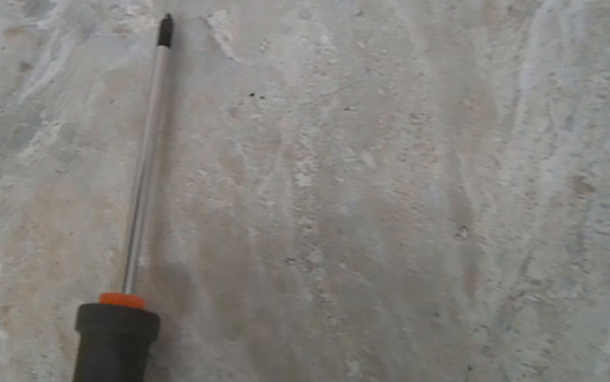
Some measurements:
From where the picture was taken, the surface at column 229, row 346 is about 16.1 cm away.
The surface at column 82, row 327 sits 14.5 cm from the camera.
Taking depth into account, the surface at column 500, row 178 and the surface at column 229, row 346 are 10.2 cm apart.
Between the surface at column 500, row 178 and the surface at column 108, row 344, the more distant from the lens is the surface at column 500, row 178.
